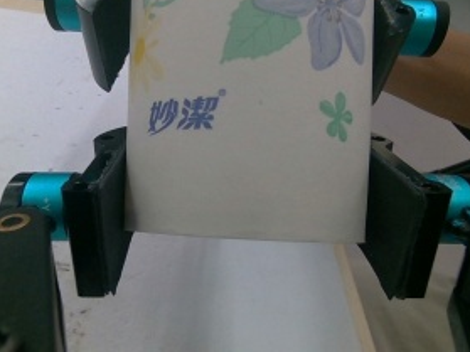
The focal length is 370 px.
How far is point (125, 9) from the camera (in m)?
0.116
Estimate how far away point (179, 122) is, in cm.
7.6
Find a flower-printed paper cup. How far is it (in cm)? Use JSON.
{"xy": [251, 58], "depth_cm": 7.3}
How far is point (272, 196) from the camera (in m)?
0.074
